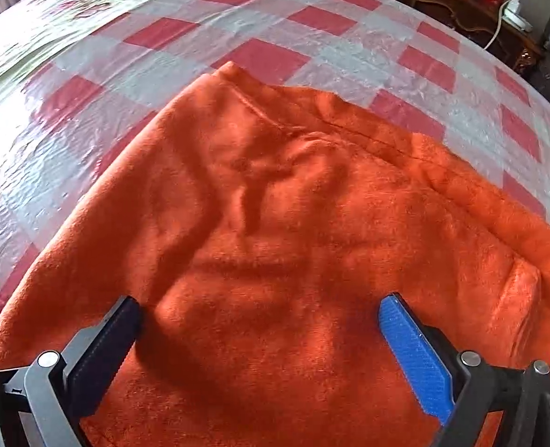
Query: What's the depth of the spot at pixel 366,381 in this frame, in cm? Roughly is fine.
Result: 9 cm from the camera.
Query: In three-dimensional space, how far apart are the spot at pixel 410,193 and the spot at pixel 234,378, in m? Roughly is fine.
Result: Roughly 0.10 m in a straight line.
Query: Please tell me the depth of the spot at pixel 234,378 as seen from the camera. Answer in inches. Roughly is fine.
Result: That's 4 in.
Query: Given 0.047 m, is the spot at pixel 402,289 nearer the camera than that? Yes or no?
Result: no
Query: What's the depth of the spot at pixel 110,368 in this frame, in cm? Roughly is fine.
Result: Its depth is about 8 cm.
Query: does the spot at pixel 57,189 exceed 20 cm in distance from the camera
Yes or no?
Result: no
